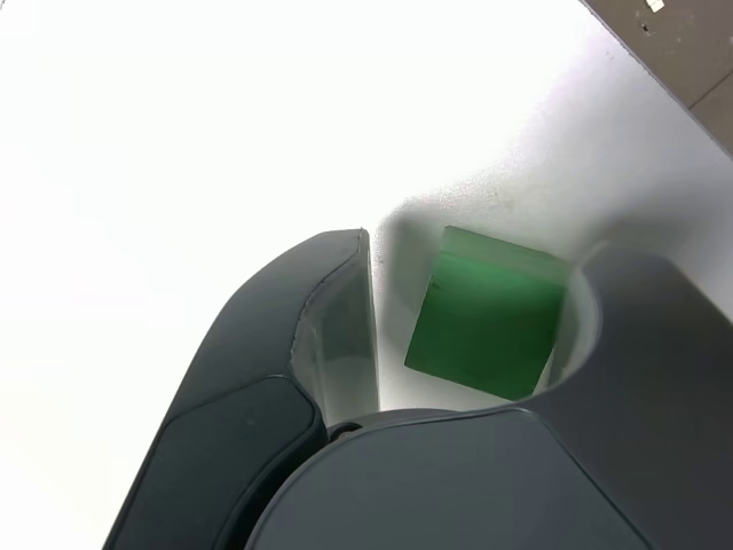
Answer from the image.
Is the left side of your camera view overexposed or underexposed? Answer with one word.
Overexposed
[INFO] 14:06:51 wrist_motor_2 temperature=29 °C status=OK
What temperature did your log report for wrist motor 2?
29 °C
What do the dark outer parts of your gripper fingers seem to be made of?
They seem to be made of dark grey plastic.
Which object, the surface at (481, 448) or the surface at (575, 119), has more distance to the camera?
surface at (575, 119)
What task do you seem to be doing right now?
I seem to be positioning my gripper around a green block to pick it up.
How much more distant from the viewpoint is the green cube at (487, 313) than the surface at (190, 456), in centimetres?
6.2
